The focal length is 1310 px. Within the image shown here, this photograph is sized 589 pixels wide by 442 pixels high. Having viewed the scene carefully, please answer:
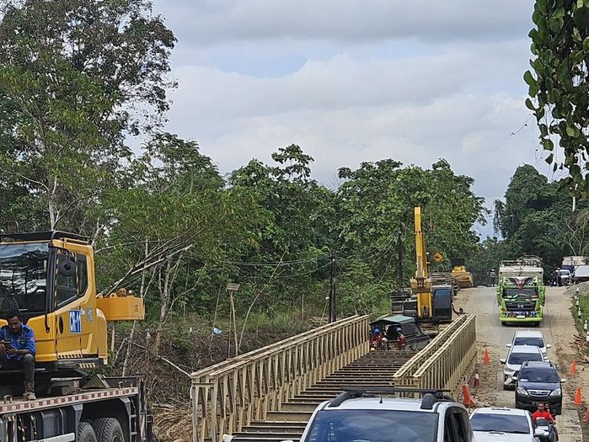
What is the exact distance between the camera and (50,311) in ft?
60.5

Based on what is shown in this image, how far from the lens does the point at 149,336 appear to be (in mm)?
40647

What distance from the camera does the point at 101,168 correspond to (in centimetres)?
3475

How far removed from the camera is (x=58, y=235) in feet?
60.9

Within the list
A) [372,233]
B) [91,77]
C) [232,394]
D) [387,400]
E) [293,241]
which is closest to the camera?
[387,400]

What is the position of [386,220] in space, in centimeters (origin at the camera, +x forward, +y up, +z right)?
(7124, 3, 493)

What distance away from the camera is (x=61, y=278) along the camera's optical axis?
18.8 m

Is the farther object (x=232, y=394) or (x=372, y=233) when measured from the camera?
(x=372, y=233)

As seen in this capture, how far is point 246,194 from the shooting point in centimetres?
3566

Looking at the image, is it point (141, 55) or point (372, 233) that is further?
point (372, 233)

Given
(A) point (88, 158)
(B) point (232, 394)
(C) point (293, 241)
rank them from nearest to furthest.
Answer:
(B) point (232, 394) → (A) point (88, 158) → (C) point (293, 241)

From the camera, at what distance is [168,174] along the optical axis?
133 feet

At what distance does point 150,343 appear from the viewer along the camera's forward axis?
40514mm

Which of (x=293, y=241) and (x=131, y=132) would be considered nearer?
(x=131, y=132)

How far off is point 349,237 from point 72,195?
37.0 meters

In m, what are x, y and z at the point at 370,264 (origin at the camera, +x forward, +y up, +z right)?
(70.76, -2.36, 4.05)

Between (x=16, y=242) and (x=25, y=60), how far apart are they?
2598cm

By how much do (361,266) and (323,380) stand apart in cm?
3427

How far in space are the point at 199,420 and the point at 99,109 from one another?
14869mm

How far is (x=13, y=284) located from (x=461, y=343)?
27312mm

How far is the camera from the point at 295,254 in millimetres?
55780

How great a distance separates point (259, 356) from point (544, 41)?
43.0 feet

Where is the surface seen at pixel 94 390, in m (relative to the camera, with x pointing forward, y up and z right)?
(20.56, -2.68, -3.16)
